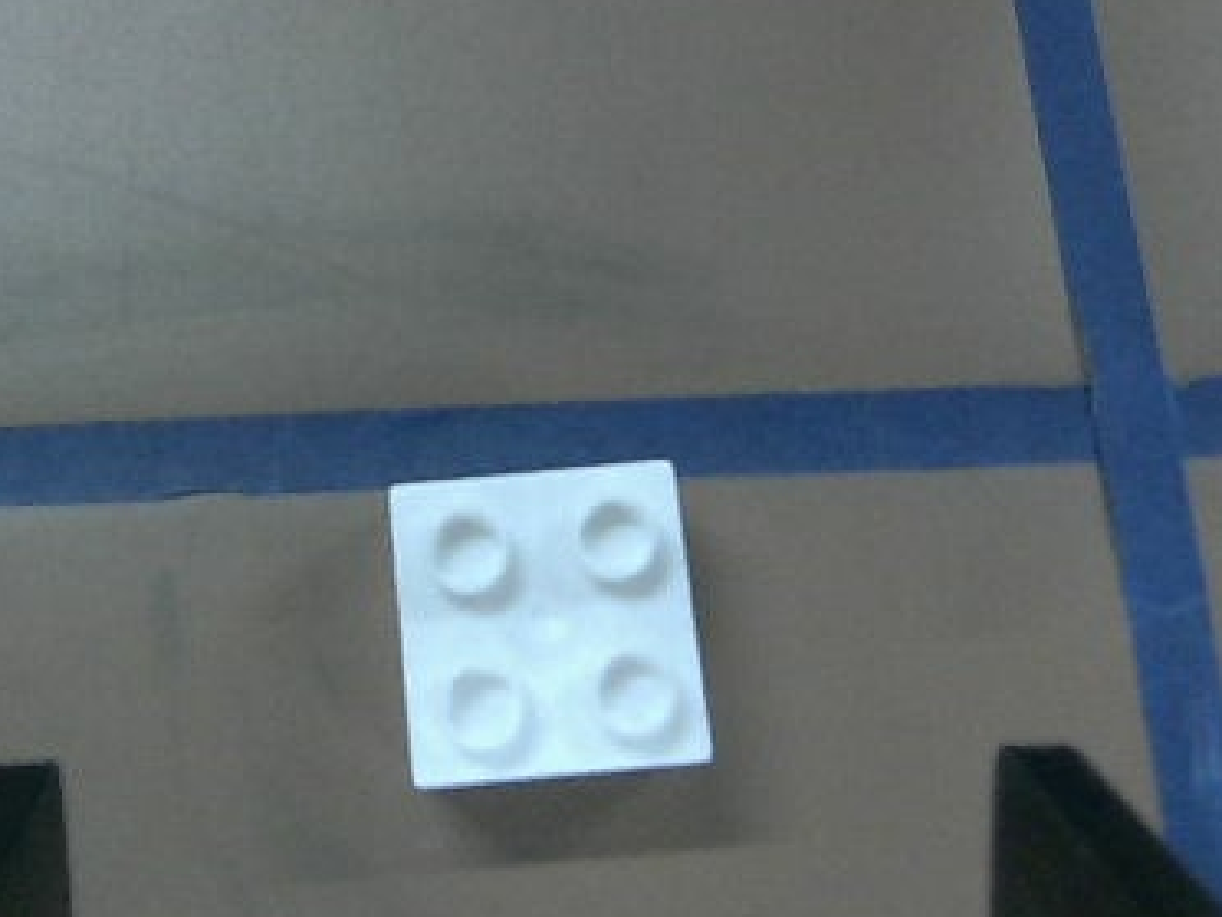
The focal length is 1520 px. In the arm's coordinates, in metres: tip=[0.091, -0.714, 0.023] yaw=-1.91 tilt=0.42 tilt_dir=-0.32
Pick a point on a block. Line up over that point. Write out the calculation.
Block: pixel (550, 619)
Going straight down, the gripper lands at: (515, 799)
Gap right in the picture ≈ 0.004 m
Gap up in the picture ≈ 0.019 m
Picture right, in the arm's axes = (cos(yaw), sin(yaw)) = (cos(-1.91), sin(-1.91)) = (-0.333, -0.943)
Picture up, in the arm's axes = (-sin(yaw), cos(yaw)) = (0.943, -0.333)
Move = gap right * picture right + gap up * picture up = 0.004 * (-0.333, -0.943) + 0.019 * (0.943, -0.333) = (0.017, -0.010) m
New position = tip + move = (0.091, -0.714) + (0.017, -0.010) = (0.108, -0.724) m
Distance to move = sqrt(0.017^2 + (-0.010)^2) = 0.01972 m
Lined up to begin with (within 0.02 m)? 0.01972 < 0.02, so yes
